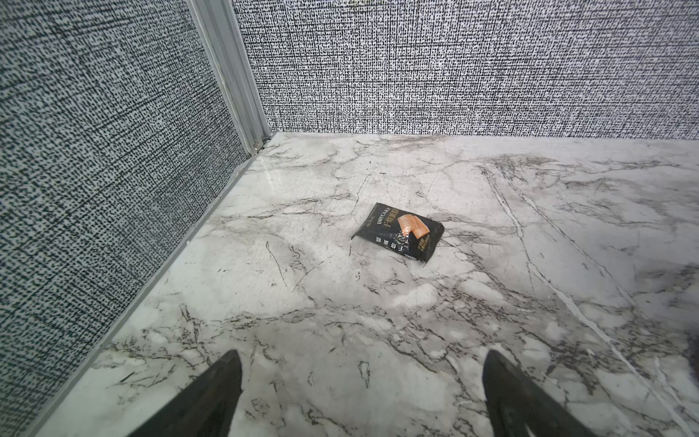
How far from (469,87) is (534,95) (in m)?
0.10

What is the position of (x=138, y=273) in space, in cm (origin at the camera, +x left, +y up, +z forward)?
(25.4, -5.6, 28.3)

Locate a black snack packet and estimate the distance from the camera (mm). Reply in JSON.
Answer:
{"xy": [397, 233], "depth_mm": 228}

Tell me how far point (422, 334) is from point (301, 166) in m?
0.26

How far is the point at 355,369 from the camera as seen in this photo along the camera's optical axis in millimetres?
171

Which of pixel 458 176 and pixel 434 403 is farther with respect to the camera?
pixel 458 176

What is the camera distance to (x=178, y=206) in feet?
1.09

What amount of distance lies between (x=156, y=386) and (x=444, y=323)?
0.21 metres

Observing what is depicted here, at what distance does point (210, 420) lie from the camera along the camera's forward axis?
0.256ft

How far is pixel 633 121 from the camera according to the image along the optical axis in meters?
0.37

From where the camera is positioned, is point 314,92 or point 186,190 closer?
point 186,190

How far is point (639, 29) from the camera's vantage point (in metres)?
0.31

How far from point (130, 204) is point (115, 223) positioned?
2.4 cm

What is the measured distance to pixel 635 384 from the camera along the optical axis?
0.514 feet

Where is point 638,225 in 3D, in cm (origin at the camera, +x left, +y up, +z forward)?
(-28.2, -0.3, 24.5)

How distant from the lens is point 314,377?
0.553 ft

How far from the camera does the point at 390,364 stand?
0.565ft

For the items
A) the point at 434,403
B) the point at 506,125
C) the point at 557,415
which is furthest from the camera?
the point at 506,125
